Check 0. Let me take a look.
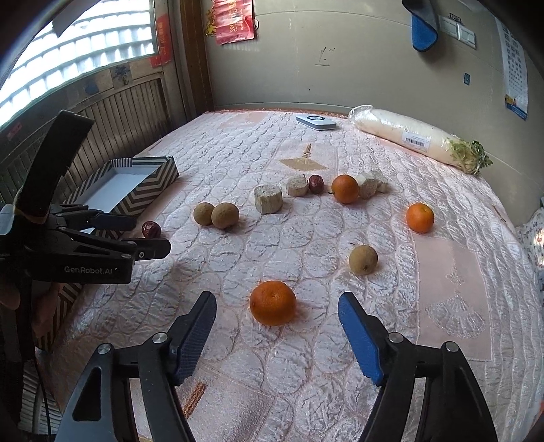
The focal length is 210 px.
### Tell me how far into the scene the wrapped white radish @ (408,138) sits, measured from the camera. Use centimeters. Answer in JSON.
{"answer_cm": 31.7}

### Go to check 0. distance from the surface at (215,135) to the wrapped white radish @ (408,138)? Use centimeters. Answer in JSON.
{"answer_cm": 41.4}

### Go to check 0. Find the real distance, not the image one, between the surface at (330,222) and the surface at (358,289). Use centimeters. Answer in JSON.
{"answer_cm": 7.6}

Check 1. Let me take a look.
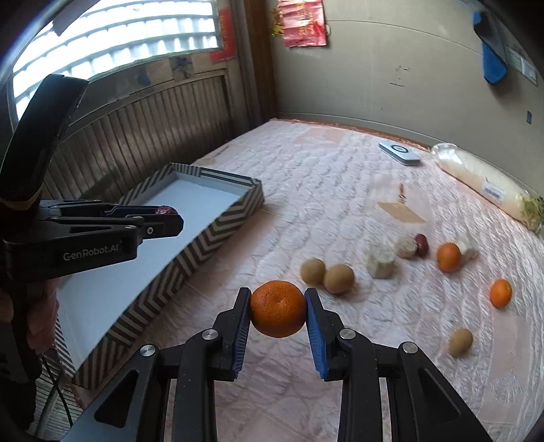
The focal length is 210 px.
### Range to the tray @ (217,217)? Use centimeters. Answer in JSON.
{"answer_cm": 21.2}

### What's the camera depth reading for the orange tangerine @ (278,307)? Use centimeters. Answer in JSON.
{"answer_cm": 10.1}

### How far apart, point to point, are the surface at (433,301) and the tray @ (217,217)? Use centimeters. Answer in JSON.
{"answer_cm": 23.7}

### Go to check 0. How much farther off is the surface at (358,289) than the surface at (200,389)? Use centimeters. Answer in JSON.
{"answer_cm": 4.5}

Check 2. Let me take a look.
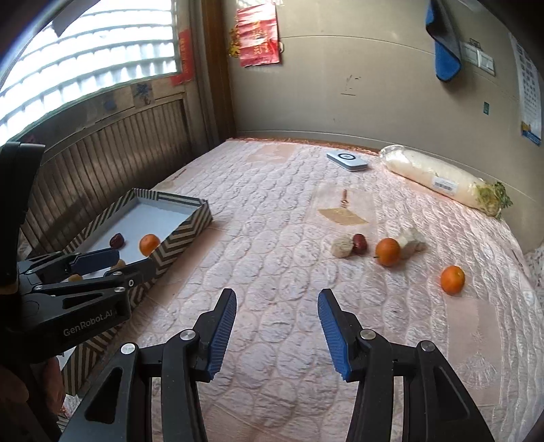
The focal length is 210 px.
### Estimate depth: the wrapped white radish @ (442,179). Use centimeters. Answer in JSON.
{"answer_cm": 30.3}

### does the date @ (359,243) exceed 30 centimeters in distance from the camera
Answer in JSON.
{"answer": false}

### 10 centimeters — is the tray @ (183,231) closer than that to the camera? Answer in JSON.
{"answer": false}

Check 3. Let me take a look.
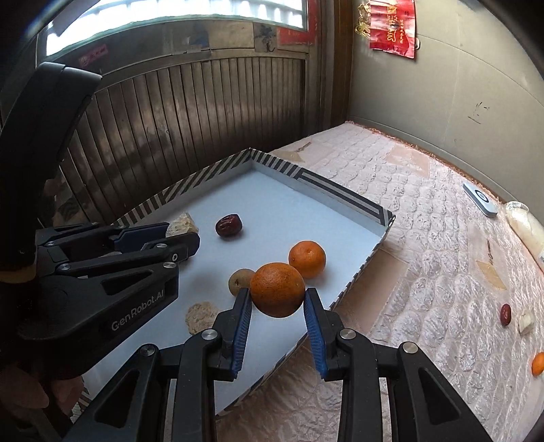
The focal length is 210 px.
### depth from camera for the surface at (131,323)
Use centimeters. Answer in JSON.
{"answer_cm": 6.6}

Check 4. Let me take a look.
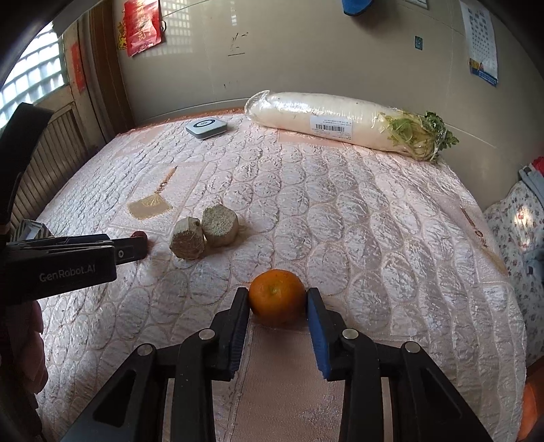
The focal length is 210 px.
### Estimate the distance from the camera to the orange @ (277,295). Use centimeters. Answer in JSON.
{"answer_cm": 10.8}

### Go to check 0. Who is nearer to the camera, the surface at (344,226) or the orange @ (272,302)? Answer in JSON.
{"answer": "orange @ (272,302)"}

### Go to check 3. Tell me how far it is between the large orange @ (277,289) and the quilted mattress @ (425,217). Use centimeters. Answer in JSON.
{"answer_cm": 25.3}

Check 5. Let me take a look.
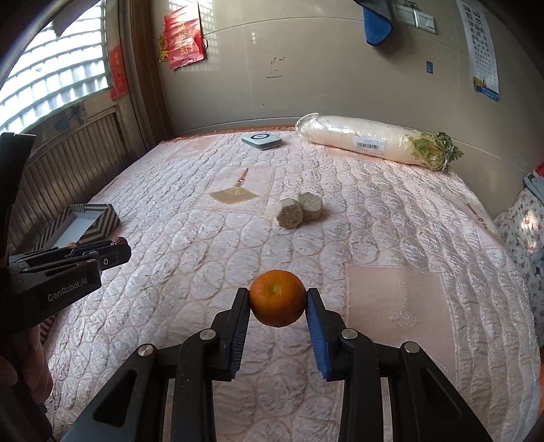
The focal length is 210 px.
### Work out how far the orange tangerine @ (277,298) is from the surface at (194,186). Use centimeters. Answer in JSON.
{"answer_cm": 27.6}

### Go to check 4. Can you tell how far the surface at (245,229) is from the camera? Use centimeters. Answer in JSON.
{"answer_cm": 17.3}

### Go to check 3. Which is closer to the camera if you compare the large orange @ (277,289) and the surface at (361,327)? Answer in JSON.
{"answer": "large orange @ (277,289)"}

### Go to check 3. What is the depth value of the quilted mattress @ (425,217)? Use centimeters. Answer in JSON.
{"answer_cm": 23.6}

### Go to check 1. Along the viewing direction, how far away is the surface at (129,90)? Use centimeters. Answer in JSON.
{"answer_cm": 29.0}

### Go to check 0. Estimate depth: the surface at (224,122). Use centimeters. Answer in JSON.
{"answer_cm": 48.3}

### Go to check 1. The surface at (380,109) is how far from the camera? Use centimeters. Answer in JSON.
{"answer_cm": 54.5}

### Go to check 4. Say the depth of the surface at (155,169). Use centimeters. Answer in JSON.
{"answer_cm": 26.3}

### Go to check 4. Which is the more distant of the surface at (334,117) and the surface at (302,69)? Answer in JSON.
{"answer": "surface at (302,69)"}

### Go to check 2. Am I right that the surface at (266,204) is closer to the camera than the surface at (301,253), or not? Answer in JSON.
{"answer": false}

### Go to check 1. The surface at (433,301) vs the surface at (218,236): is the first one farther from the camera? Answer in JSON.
{"answer": false}

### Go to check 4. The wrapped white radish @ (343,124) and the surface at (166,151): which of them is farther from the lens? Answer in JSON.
{"answer": "surface at (166,151)"}

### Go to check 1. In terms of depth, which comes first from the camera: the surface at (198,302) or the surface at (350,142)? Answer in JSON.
{"answer": "surface at (198,302)"}

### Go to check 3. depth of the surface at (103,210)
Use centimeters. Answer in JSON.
{"answer_cm": 26.5}

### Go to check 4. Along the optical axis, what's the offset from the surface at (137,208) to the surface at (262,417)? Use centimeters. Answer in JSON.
{"answer_cm": -12.3}

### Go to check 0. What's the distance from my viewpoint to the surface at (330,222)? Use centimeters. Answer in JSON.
{"answer_cm": 20.6}

